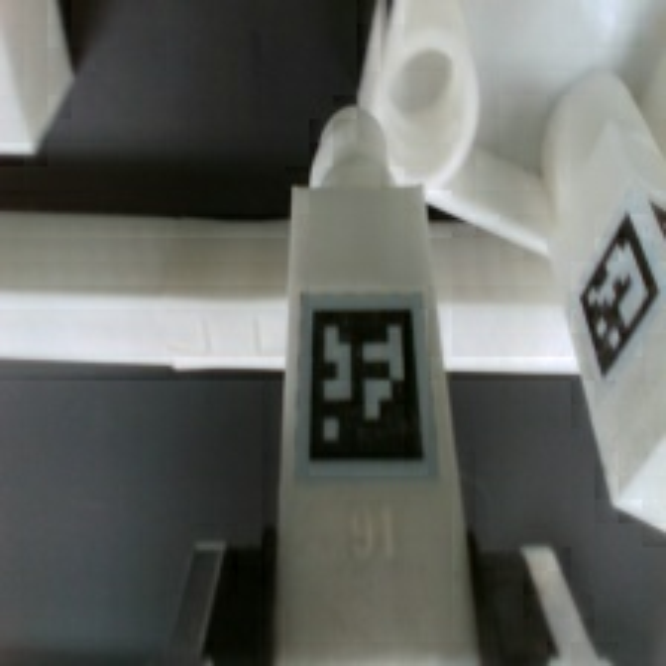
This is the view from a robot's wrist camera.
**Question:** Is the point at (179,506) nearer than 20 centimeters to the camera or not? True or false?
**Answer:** False.

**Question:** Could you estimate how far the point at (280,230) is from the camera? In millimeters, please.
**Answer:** Roughly 193 millimeters.

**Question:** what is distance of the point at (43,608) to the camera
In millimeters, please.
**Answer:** Roughly 329 millimeters.

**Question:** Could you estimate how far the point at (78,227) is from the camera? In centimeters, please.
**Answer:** Roughly 19.3 centimeters.

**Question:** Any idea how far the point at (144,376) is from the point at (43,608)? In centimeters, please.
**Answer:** Roughly 17.2 centimeters.

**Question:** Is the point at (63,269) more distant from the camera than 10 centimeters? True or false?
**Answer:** True.

